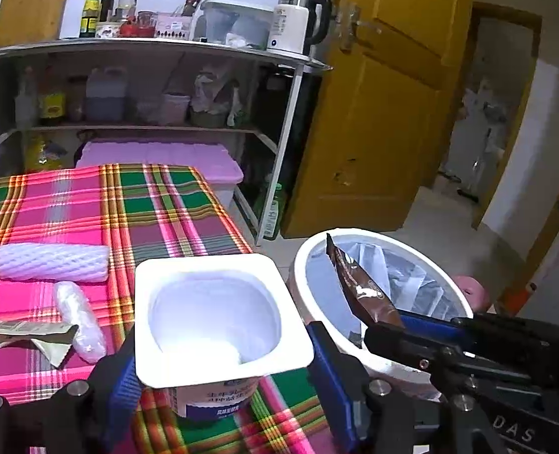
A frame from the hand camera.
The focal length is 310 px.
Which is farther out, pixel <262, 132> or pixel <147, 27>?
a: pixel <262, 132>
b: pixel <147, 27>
a: pixel <262, 132>
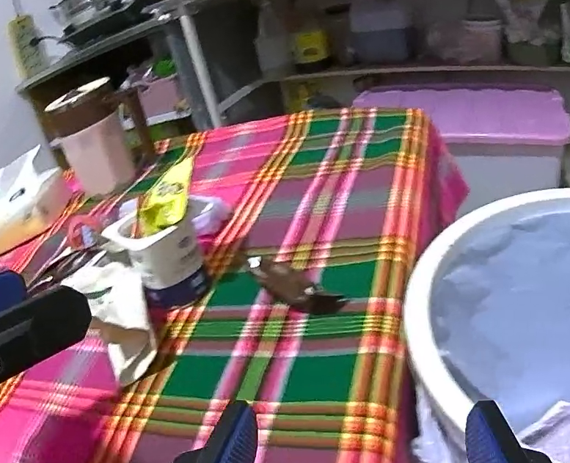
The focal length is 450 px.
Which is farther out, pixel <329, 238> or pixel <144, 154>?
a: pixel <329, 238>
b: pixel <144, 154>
b: pixel <144, 154>
